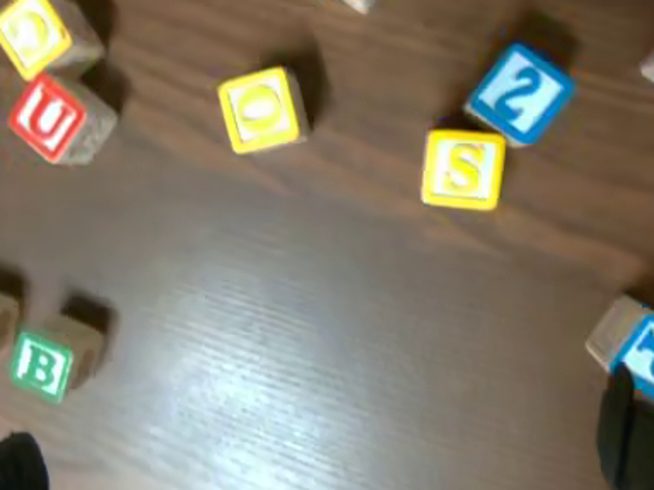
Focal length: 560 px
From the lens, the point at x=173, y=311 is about 285 millimetres away.
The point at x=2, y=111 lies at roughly 279 millimetres from the camera.
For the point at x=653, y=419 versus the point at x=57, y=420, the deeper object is the point at x=57, y=420.
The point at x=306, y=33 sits 254 millimetres from the camera.
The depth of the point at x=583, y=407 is 268 millimetres.
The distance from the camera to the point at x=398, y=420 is 280 millimetres.
